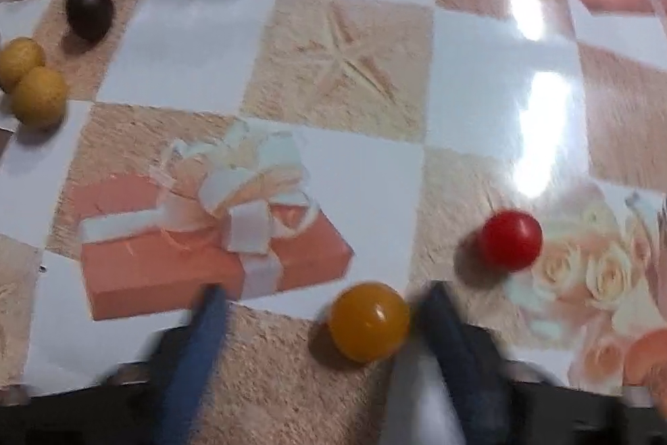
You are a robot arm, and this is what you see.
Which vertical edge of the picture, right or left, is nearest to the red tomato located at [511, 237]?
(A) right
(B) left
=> A
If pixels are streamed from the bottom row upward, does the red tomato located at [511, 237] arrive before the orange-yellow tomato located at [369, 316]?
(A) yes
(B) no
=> B
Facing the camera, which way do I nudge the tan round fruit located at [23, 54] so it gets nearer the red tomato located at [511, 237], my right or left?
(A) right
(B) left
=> B
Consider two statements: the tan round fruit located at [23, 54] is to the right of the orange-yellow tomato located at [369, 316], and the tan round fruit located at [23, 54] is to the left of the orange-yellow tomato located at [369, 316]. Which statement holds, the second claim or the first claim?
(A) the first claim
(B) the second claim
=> B
